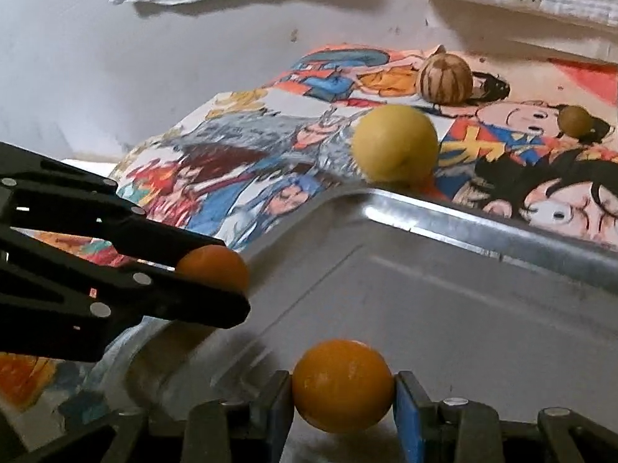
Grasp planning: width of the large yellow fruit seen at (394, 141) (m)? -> 0.057 m
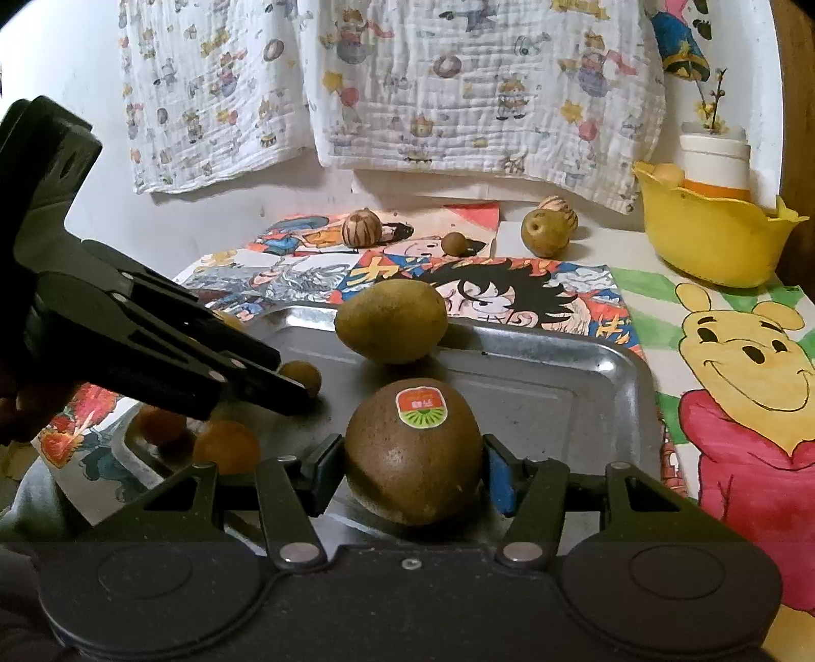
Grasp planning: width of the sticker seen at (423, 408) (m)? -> 0.016 m
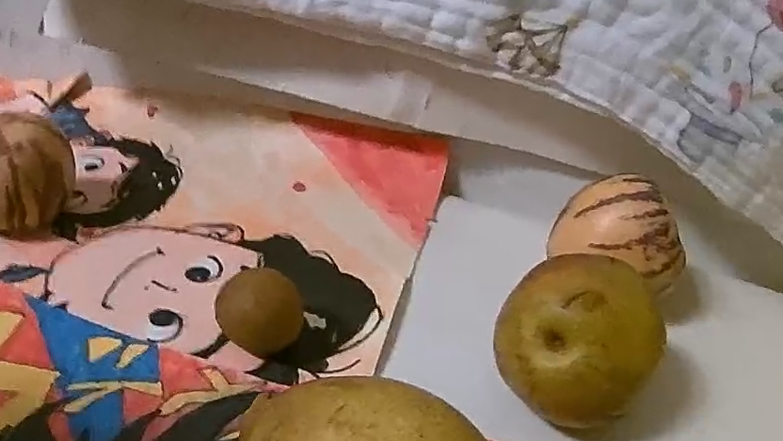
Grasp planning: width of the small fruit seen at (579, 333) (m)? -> 0.046 m
